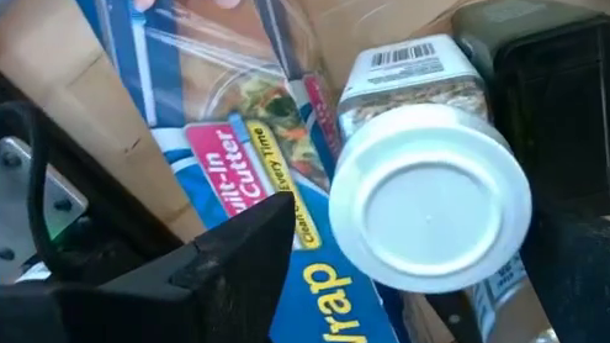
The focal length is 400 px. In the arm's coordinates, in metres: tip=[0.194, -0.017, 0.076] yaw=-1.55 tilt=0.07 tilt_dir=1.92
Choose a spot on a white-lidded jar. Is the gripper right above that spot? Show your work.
White-lidded jar: pixel (427, 200)
Where the gripper would land: (398, 204)
Offset right in the picture ≈ 0.005 m
Offset up in the picture ≈ 0.014 m
Picture right, in the arm's axes = (cos(yaw), sin(yaw)) = (cos(-1.55), sin(-1.55)) = (0.021, -1.000)
Picture up, in the arm's axes = (-sin(yaw), cos(yaw)) = (1.000, 0.021)
Move = offset right · picture right + offset up · picture up = 0.005 · (0.021, -1.000) + 0.014 · (1.000, 0.021) = (0.014, -0.005) m
Target = tip + move = (0.194, -0.017) + (0.014, -0.005) = (0.208, -0.022) m
Distance to move = √(0.014² + (-0.005)²) = 0.015 m
Lined up (within 0.02 m)? 0.015 < 0.02, so yes
